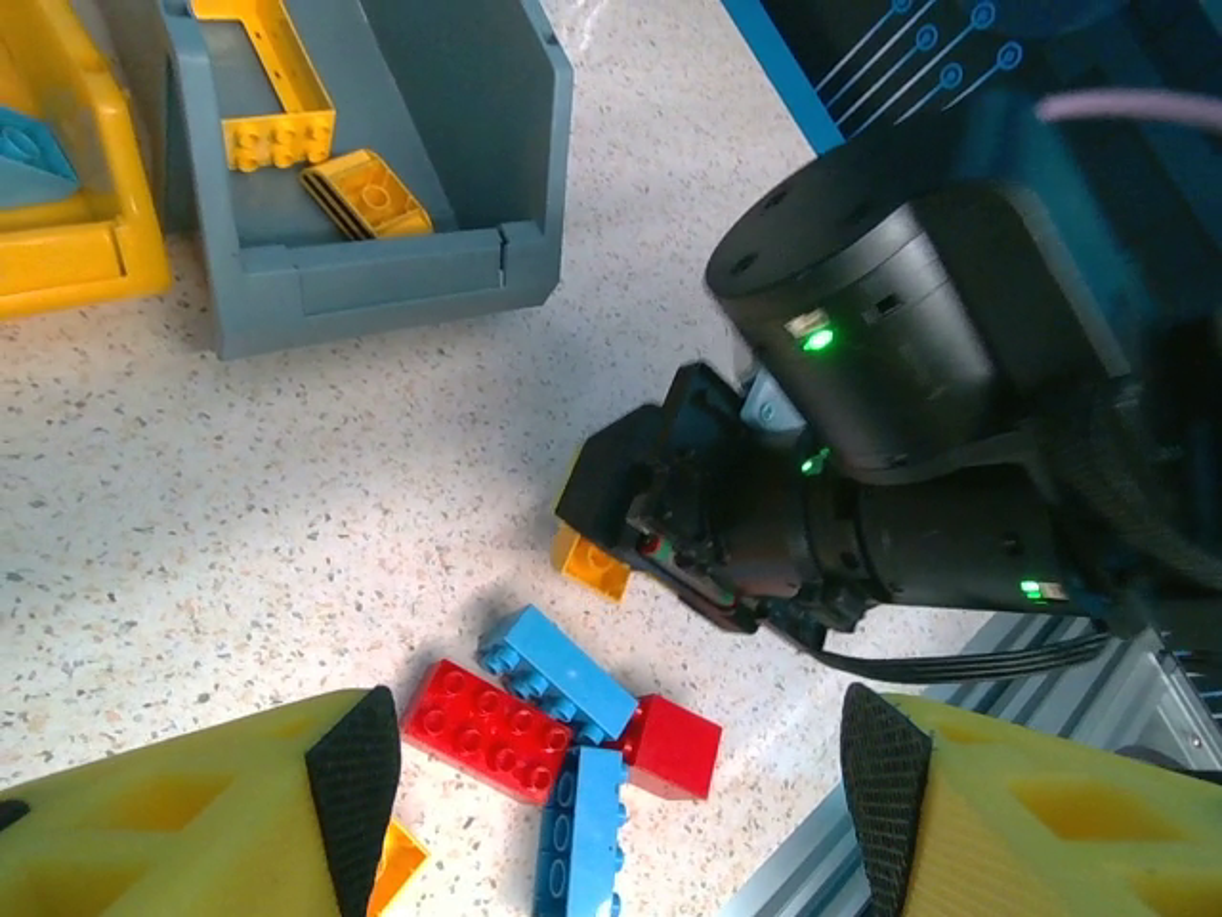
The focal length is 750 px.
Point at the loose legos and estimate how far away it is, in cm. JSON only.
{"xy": [478, 723], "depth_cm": 29.0}
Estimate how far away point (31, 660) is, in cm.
24.5
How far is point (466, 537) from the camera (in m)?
0.336
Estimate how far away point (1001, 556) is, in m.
0.173
